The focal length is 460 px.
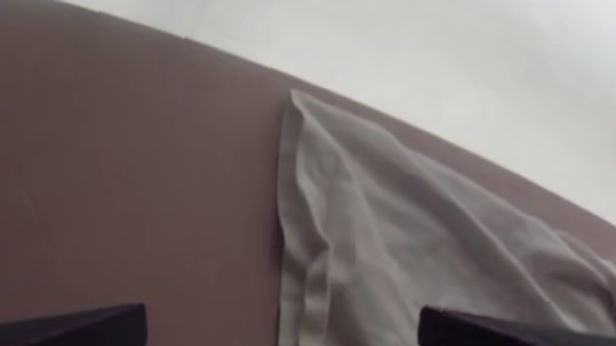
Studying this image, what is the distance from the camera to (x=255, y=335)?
0.866 ft

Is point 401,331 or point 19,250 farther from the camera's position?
point 401,331

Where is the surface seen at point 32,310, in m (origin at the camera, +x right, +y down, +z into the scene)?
(-0.152, 0.075, 0.214)

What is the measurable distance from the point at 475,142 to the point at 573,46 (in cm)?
19.3

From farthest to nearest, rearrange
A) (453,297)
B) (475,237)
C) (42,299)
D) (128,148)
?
(475,237), (453,297), (128,148), (42,299)

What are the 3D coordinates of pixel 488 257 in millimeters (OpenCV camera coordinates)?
(164, 74, 390)

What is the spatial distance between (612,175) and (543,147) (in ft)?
0.539

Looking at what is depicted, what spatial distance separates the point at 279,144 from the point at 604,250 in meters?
0.444

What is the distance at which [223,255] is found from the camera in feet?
0.932

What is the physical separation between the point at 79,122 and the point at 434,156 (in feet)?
1.033

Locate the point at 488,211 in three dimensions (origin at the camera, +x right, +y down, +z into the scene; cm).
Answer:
(17.6, 3.6, 42.4)

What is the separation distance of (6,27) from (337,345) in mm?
354

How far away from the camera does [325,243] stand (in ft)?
1.048

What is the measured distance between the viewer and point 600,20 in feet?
1.432

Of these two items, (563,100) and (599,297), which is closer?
(599,297)

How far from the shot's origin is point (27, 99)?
0.923 ft

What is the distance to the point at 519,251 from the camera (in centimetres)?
41.4

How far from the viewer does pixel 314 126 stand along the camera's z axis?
380 mm

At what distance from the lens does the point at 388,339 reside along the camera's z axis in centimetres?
30.0

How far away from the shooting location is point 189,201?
295 mm

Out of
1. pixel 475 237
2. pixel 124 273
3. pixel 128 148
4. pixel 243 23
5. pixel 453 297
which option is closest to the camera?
pixel 124 273

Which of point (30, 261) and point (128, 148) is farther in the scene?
point (128, 148)
